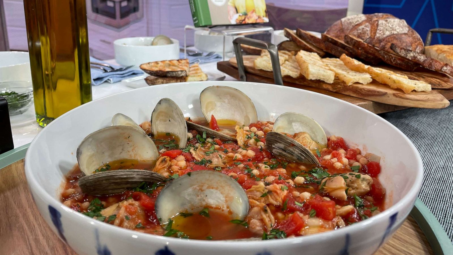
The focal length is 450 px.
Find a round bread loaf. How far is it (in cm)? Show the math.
Location: (378, 31)
Edge pixels: (332, 24), (421, 38)
Apparent size = sqrt((421 - 332)^2 + (38 - 24)^2) = 90 px
Physical size ≈ 20.7 cm
Distance from the camera = focal length * physical size / apparent size = 450 * 20.7 / 90 = 103.5 cm
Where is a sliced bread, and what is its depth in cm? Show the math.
Location: (386, 76)
Edge pixels: (339, 58), (430, 90)
Apparent size = sqrt((430 - 339)^2 + (90 - 58)^2) = 96 px
Physical size ≈ 16.9 cm
Distance from the camera = focal length * physical size / apparent size = 450 * 16.9 / 96 = 79.2 cm
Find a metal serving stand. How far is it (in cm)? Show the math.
Location: (230, 32)
Edge pixels: (184, 36), (273, 28)
Apparent size = sqrt((273 - 184)^2 + (36 - 28)^2) = 89 px
Physical size ≈ 21.1 cm
Distance from the camera = focal length * physical size / apparent size = 450 * 21.1 / 89 = 106.7 cm
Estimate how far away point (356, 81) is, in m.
0.80
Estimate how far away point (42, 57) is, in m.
0.62
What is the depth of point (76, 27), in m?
0.62
